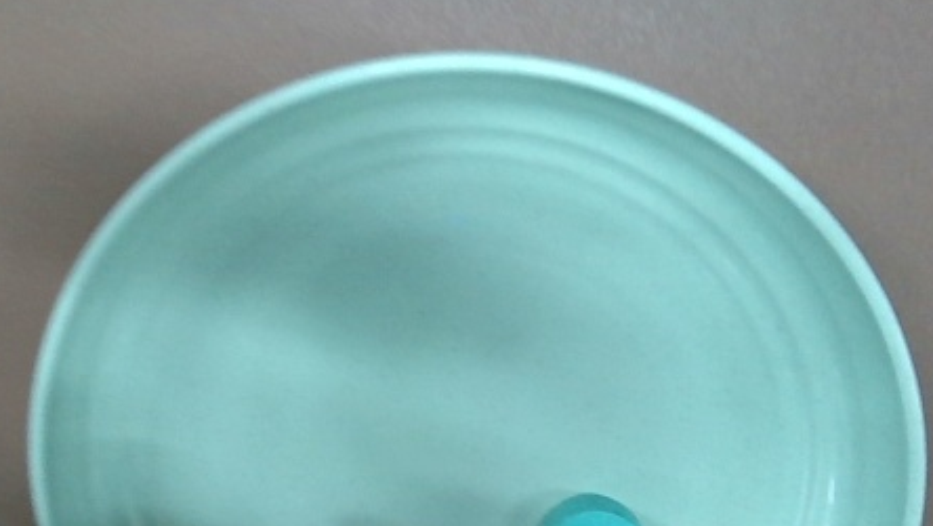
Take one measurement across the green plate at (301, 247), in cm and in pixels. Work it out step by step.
Physical size: about 19.2 cm
Edge pixels: (30, 480), (919, 399)
Size in the image = sqrt((919 - 30)^2 + (480 - 399)^2) = 893 px
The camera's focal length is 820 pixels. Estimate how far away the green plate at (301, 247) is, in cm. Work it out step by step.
Depth = focal length * physical size / size in the image = 820 * 19.2 / 893 = 17.6 cm
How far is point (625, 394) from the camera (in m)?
0.189
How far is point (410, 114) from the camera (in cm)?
16.7
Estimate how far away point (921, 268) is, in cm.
17.8
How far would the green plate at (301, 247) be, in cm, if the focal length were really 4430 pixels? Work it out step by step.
Depth = focal length * physical size / size in the image = 4430 * 19.2 / 893 = 95.2 cm
